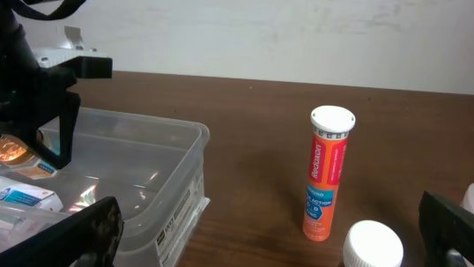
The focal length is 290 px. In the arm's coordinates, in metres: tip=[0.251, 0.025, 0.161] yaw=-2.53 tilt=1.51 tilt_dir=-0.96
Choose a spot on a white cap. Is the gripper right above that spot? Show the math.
White cap: at (372, 244)
Going straight down, the gripper lands: below the image
Gap right in the image ≈ 0.060 m
Gap up in the image ≈ 0.032 m
Image right, in the arm's axes = (cos(yaw), sin(yaw)) = (cos(-2.53), sin(-2.53)) = (-0.819, -0.574)
Image up, in the arm's axes = (-sin(yaw), cos(yaw)) = (0.574, -0.819)
Move = gap right · image right + gap up · image up = 0.060 · (-0.819, -0.574) + 0.032 · (0.574, -0.819) = (-0.031, -0.061) m
Target = tip + move = (0.251, 0.025) + (-0.031, -0.061) = (0.220, -0.036) m
Distance to move = √((-0.031)² + (-0.061)²) = 0.068 m
Lined up (within 0.02 m)? 0.068 ≥ 0.02, so no
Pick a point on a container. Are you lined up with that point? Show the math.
Container: at (333, 120)
Going straight down, the gripper lands: below the image
Gap right in the image ≈ 0.056 m
Gap up in the image ≈ 0.123 m
Image right, in the arm's axes = (cos(yaw), sin(yaw)) = (cos(-2.53), sin(-2.53)) = (-0.819, -0.574)
Image up, in the arm's axes = (-sin(yaw), cos(yaw)) = (0.574, -0.819)
Move = gap right · image right + gap up · image up = 0.056 · (-0.819, -0.574) + 0.123 · (0.574, -0.819) = (0.025, -0.133) m
Target = tip + move = (0.251, 0.025) + (0.025, -0.133) = (0.276, -0.108) m
Distance to move = √(0.025² + (-0.133)²) = 0.135 m
Lined up (within 0.02 m)? 0.135 ≥ 0.02, so no
